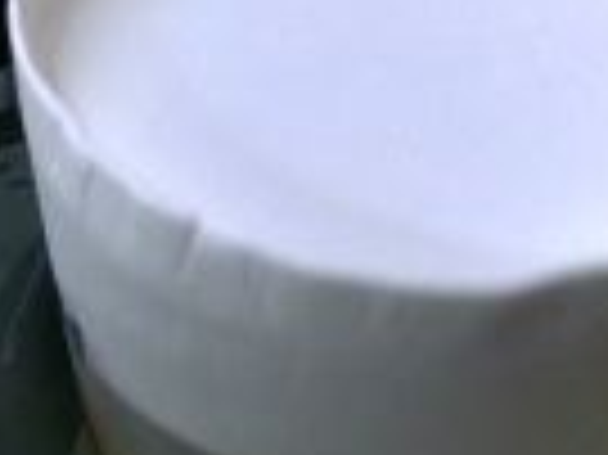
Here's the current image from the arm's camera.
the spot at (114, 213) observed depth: 61 millimetres
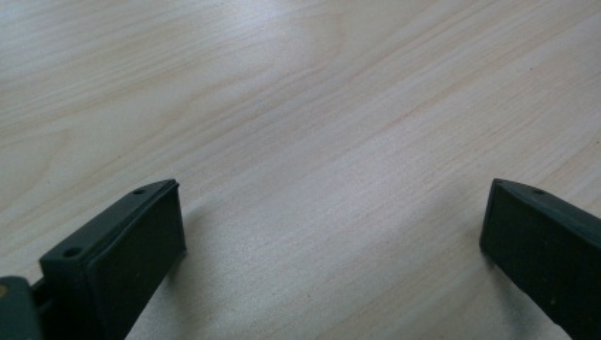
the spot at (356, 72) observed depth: 134 millimetres
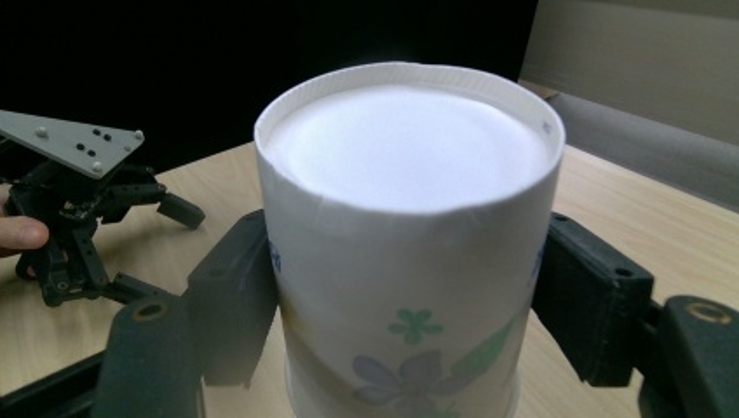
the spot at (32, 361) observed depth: 273 millimetres
